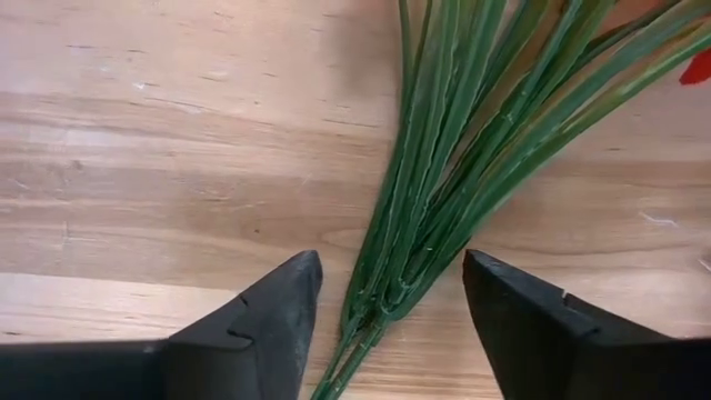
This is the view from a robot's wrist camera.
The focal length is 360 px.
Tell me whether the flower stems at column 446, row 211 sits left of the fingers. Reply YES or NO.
NO
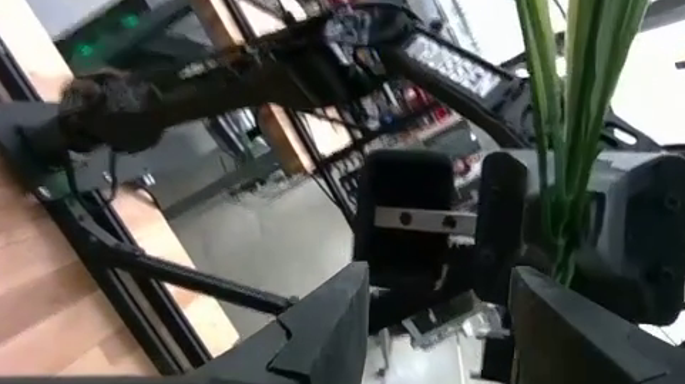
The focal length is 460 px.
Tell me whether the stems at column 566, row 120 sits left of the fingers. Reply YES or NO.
NO
